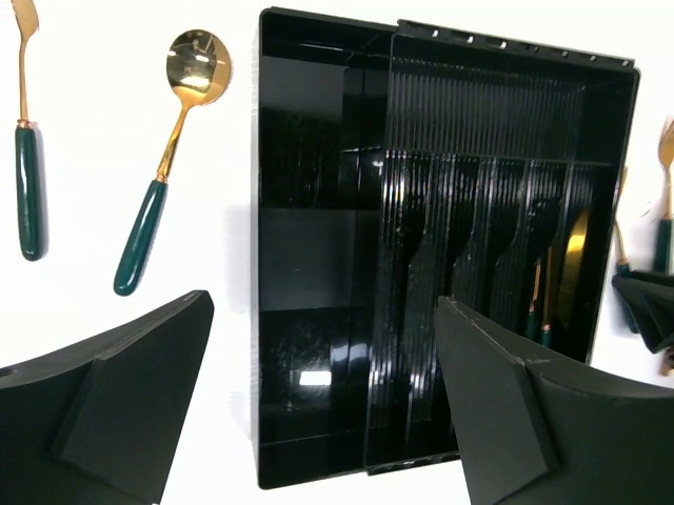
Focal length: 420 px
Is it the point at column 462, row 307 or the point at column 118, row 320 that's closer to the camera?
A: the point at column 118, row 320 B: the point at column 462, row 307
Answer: B
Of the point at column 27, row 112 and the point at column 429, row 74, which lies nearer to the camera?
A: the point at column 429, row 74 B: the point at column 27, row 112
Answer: B
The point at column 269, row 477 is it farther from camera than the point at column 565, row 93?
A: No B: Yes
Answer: A
